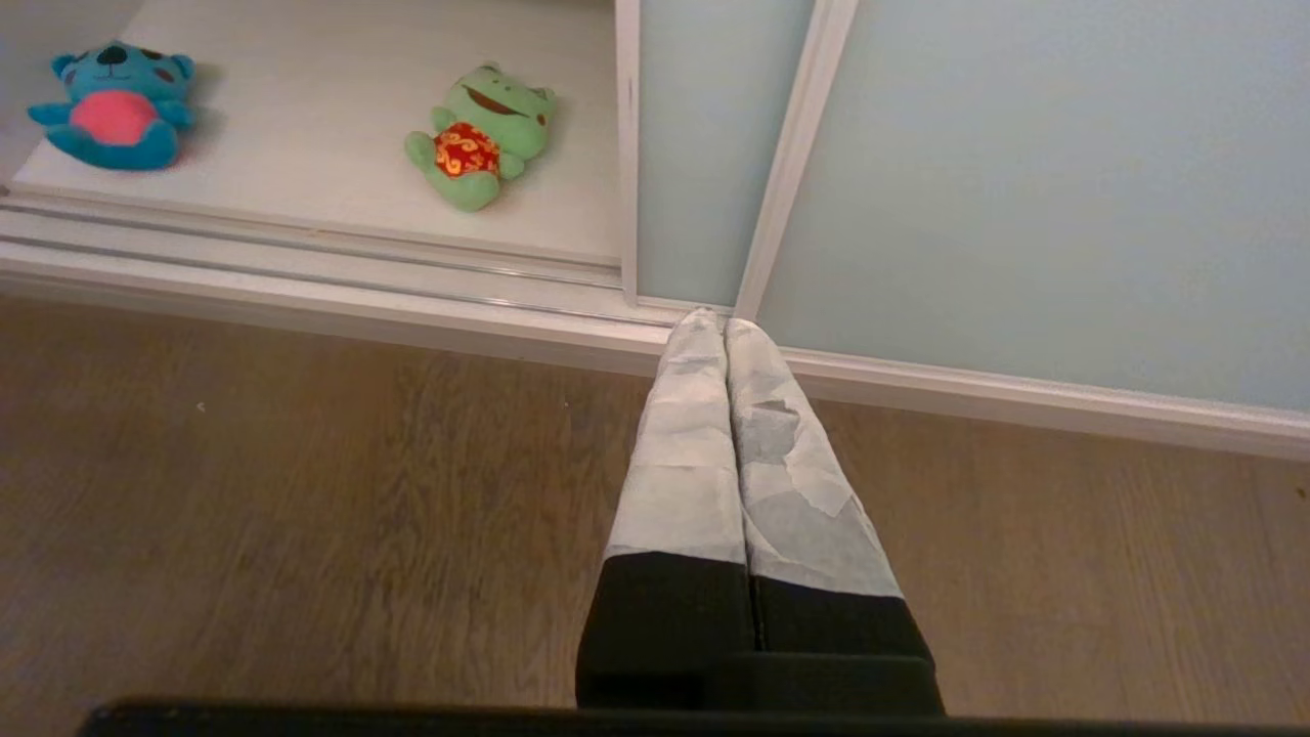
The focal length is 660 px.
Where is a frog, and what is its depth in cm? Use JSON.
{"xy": [493, 114], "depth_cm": 76.1}
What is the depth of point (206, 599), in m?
0.665
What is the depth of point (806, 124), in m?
0.456
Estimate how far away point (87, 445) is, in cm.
72.8
